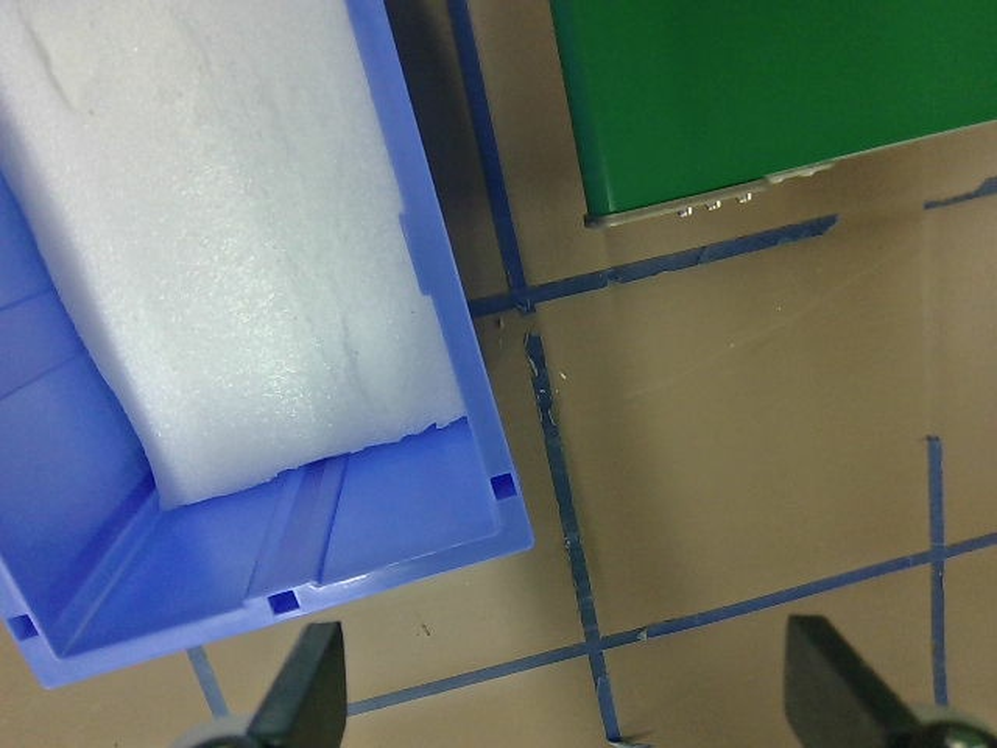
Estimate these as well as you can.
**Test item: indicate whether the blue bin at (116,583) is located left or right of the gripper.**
left

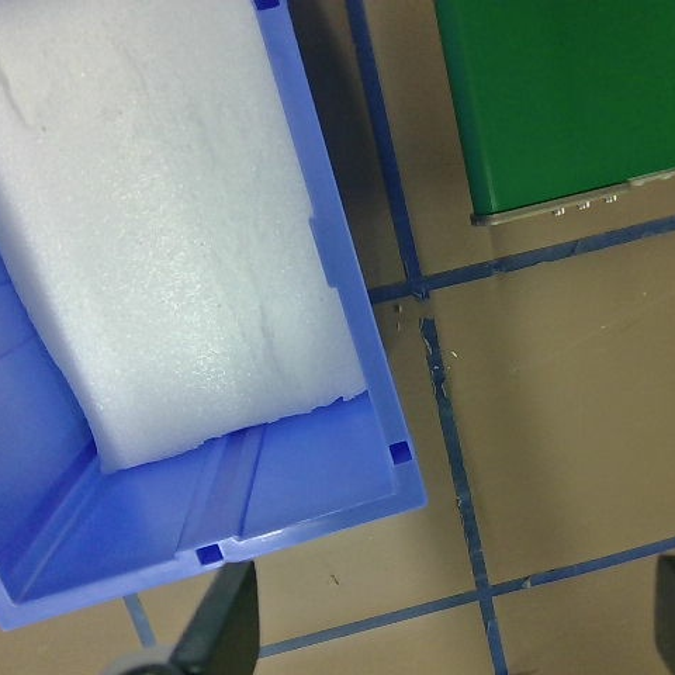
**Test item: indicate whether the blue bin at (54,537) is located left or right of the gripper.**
left

